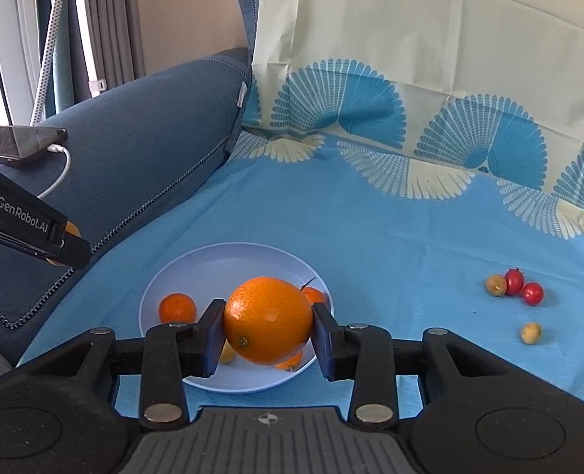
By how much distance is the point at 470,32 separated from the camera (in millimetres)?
514

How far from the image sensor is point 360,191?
57.8 cm

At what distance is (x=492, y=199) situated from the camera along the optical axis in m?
0.560

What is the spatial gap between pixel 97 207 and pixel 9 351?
204 millimetres

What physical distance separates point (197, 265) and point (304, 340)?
31.0 centimetres

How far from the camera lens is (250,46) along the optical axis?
71.4 cm

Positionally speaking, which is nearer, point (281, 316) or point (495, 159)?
point (281, 316)

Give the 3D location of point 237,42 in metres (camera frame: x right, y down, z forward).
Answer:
(-0.141, -0.524, 0.863)

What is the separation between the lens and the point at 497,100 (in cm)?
55.1

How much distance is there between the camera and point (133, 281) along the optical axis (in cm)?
39.3

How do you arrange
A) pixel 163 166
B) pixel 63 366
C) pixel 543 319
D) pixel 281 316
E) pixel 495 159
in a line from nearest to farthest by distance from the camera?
pixel 63 366
pixel 281 316
pixel 543 319
pixel 163 166
pixel 495 159

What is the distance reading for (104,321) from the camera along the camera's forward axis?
0.344 metres

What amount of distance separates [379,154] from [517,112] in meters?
0.288

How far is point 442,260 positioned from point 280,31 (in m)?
0.510

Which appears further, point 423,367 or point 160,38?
point 160,38

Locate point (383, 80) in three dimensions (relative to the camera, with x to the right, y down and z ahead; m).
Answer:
(0.172, -0.284, 0.601)

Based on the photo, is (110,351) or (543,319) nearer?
(110,351)

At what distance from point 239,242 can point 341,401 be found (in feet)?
0.818

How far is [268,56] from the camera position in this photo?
640 mm

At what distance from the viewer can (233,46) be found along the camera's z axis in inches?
34.43

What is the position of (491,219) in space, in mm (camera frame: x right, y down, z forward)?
(333, -27, 531)

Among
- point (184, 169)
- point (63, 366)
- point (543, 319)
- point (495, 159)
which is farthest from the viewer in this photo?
point (495, 159)

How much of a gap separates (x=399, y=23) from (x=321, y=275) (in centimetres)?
47.6
